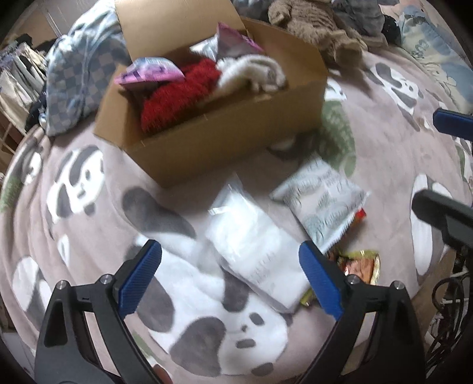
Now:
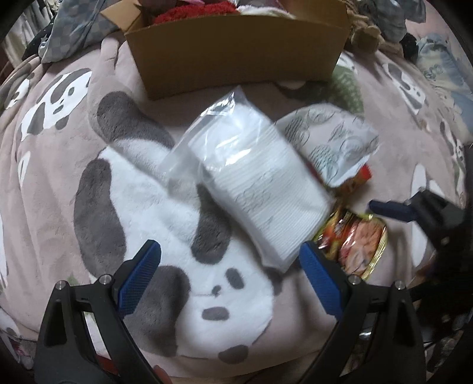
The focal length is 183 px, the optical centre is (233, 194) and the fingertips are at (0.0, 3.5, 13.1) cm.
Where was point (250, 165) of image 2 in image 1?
[251, 253]
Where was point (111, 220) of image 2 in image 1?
[159, 290]
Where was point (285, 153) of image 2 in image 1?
[277, 237]
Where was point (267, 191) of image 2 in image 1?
[267, 268]
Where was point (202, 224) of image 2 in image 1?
[227, 287]
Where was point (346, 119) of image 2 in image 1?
[331, 185]
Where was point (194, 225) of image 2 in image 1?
[221, 289]
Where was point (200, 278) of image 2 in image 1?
[231, 322]
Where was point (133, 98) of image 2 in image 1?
[150, 192]
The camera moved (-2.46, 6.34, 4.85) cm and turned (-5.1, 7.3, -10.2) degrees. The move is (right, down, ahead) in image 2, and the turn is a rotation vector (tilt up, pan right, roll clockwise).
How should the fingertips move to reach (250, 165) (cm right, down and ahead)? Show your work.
Match in image 1: (251, 253)
Lens distortion: small
With the camera's turn undone = (251, 253) rotated by (5.1, -7.3, 10.2) degrees = (219, 236)
Parallax in y = 236 - 165 = 71 px
Pixels from centre = 236 - 194 = 42 px
Depth = (focal length * move down - pixels from centre * move ahead) / parallax = (183 * 6.34 - 42 * 4.85) / 71 = (1160.22 - 203.7) / 71 = 956.52 / 71 = 13.5 cm
Right of the camera = (x - centre x) * depth / focal length = (250 - 233) * 13.5 / 183 = 1.3 cm
Down from the camera = (y - centre y) * depth / focal length = (165 - 194) * 13.5 / 183 = -2.1 cm
Offset = (right, down, depth) - fingertips = (1.3, -2.1, 13.5) - (0.0, 3.5, 13.1) = (1.3, -5.6, 0.4) cm
Between the fingers? no
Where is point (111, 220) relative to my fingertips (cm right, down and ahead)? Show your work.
Match in image 1: (159, 290)
Lens distortion: too large to triangulate
Depth by eye: about 14.7 cm
Right of the camera: about -11.8 cm
Down from the camera: about 2.6 cm
Offset = (right, down, depth) - fingertips = (-11.8, 2.6, 14.7) - (0.0, 3.5, 13.1) = (-11.8, -0.9, 1.6) cm
Between the fingers? no
